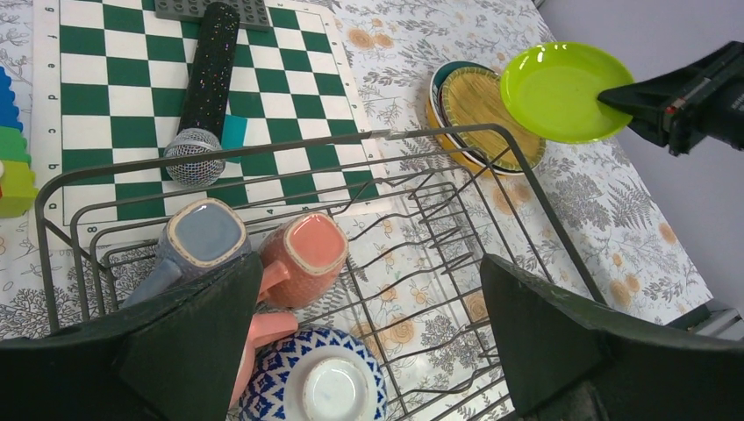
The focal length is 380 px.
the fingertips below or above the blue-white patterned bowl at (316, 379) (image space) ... Above.
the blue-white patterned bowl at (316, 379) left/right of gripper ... Left.
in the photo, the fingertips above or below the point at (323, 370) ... Above.
